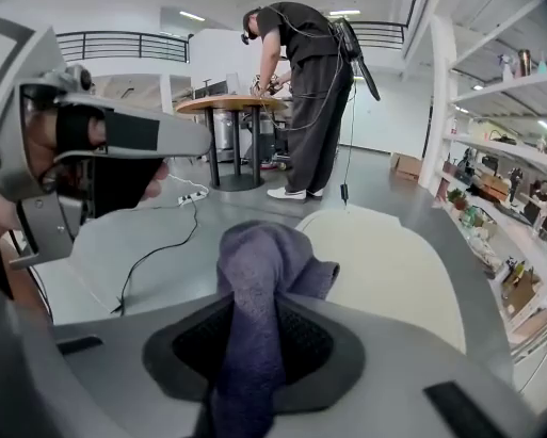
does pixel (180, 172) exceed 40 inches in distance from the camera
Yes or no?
yes
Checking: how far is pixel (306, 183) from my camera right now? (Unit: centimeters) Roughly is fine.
About 112 centimeters.
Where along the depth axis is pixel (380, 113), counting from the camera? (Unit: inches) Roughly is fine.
Maybe 154 inches.
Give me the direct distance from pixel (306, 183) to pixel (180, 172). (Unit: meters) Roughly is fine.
It comes to 1.81 meters.
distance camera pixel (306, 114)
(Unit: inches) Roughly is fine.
Around 33 inches.
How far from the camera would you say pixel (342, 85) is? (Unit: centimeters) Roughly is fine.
About 73 centimeters from the camera.
